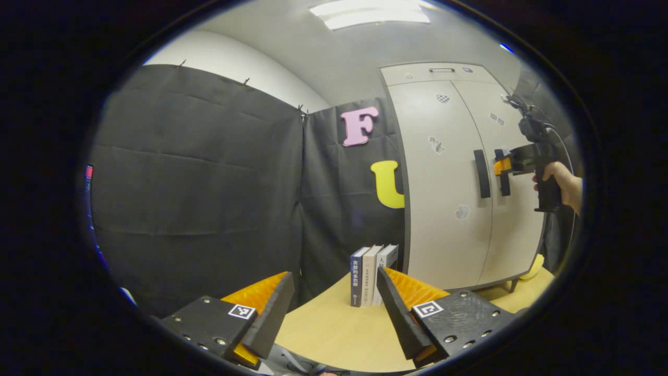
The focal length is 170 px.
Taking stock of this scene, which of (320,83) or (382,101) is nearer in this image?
(382,101)

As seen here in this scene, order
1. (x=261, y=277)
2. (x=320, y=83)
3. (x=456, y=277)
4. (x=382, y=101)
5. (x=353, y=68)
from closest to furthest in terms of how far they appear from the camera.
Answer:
(x=456, y=277) → (x=261, y=277) → (x=382, y=101) → (x=353, y=68) → (x=320, y=83)

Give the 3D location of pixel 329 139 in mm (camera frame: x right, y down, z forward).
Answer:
(-20, -435, 1187)

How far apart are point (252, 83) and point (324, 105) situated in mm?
1512

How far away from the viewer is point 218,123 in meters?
0.67

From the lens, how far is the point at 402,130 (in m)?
0.47

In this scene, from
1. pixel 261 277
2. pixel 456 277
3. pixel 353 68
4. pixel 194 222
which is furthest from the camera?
pixel 353 68

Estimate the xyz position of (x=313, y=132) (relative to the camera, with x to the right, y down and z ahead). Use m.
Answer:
(-0.149, -0.521, 1.235)

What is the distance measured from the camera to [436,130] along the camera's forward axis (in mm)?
410

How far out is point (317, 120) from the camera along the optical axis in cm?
126.2

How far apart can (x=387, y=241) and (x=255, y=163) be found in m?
0.94

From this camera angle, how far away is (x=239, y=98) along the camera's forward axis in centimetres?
76.6

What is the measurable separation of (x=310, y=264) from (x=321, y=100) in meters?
2.62

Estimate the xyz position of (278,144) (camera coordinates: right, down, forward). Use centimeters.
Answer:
(-35.7, -34.8, 104.0)

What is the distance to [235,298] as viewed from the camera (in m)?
0.08

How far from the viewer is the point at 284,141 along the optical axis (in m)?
1.08

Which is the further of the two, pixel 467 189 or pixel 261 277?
pixel 261 277

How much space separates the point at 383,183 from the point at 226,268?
103.7 cm

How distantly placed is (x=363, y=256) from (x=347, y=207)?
52.6 centimetres

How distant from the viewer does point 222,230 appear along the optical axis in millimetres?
668

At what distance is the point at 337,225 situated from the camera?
3.559 feet

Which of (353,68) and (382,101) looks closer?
(382,101)

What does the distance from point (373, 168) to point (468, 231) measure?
29.23 inches
